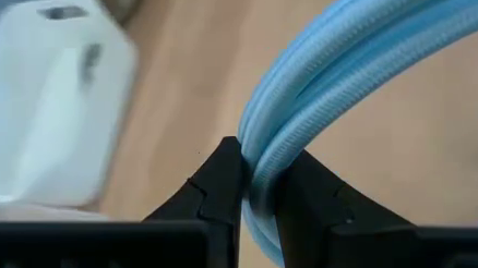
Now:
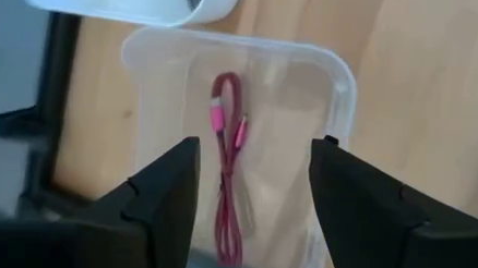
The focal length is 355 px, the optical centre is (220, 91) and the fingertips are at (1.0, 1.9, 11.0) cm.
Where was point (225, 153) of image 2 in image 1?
out of view
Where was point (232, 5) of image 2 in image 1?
[94, 194]
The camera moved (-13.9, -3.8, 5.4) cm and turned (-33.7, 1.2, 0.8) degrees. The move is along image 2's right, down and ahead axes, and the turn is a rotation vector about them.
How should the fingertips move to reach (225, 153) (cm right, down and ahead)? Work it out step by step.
In image 1: out of view, so can't triangulate
Estimated depth ~ 28.4 cm
Right of the camera = (x - centre x) * depth / focal length = (225 - 220) * 28.4 / 355 = 0.4 cm
Down from the camera = (y - centre y) * depth / focal length = (153 - 91) * 28.4 / 355 = 5.0 cm
Offset = (right, down, depth) - fingertips = (0.4, 5.0, 28.4) - (1.0, 1.9, 11.0) = (-0.6, 3.1, 17.4) cm
Between the fingers? no
